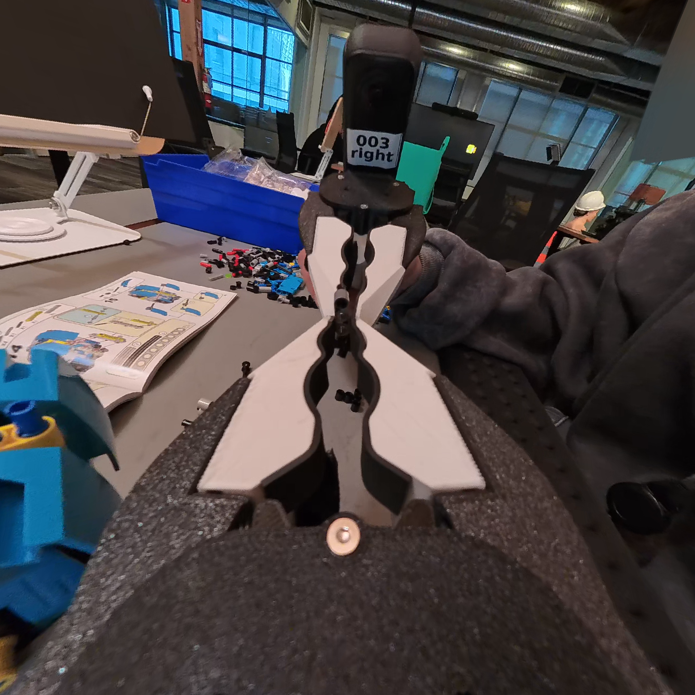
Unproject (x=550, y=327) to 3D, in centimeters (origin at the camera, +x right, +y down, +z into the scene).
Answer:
(23.8, -2.3, 34.3)

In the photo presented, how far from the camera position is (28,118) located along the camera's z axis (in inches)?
10.86

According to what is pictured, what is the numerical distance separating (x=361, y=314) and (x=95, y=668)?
0.472ft

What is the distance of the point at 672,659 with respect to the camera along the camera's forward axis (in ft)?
0.458

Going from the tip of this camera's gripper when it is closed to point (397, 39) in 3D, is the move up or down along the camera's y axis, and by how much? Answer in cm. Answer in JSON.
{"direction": "up", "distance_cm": 15.5}

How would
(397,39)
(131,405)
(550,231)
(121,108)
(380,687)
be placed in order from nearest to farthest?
1. (380,687)
2. (397,39)
3. (131,405)
4. (121,108)
5. (550,231)

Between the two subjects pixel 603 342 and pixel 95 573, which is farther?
pixel 603 342

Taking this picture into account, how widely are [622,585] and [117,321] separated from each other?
0.407 metres

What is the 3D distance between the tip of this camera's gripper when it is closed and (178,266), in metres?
0.360

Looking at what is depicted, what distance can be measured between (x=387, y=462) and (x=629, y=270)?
1.152ft

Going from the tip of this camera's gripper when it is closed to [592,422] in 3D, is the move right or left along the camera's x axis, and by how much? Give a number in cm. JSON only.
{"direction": "right", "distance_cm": 23.1}

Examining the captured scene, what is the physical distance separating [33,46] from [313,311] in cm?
37.8

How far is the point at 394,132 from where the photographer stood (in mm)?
201

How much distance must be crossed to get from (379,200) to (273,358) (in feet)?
0.543

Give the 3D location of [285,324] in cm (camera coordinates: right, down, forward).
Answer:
(-7.4, -2.7, 34.6)

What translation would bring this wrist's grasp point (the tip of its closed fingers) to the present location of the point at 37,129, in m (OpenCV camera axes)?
(-0.299, -0.196, 0.129)

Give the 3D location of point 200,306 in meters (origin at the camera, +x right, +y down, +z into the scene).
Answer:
(-0.167, -0.047, 0.332)

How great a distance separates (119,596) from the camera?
0.047 meters

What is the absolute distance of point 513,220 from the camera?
126.9cm

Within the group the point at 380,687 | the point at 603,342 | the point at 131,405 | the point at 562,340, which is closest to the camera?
the point at 380,687

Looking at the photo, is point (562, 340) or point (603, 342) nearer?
point (603, 342)

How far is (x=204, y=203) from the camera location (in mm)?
508

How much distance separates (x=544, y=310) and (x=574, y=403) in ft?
0.361

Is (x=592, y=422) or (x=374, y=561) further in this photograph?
(x=592, y=422)

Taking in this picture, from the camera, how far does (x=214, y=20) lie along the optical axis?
4.964 metres

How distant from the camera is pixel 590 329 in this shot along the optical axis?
1.043 feet

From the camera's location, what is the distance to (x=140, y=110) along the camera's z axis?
1.280 ft
